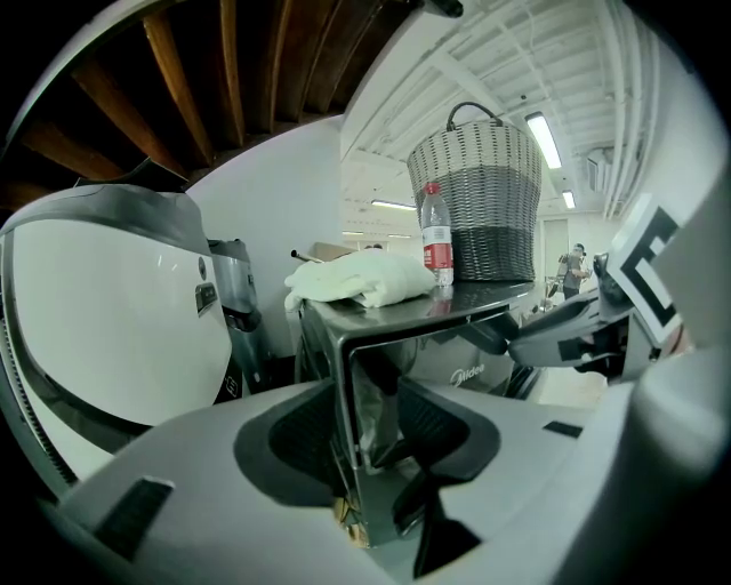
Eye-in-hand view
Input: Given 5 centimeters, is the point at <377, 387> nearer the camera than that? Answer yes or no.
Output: No.
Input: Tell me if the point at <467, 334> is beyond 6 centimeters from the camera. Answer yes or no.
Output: Yes.
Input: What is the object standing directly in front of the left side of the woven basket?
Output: It is a clear plastic bottle with a red cap and a red and white label.
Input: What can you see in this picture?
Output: A fisheye view shows a Midea appliance with a white cloth, a plastic bottle and a woven basket on top, with pale robot parts around it and a person in the background of a white-ceilinged room.
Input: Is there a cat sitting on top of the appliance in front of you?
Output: No, there is no cat on the appliance.
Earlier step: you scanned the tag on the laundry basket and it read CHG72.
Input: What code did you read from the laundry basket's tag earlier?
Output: The tag read CHG72.
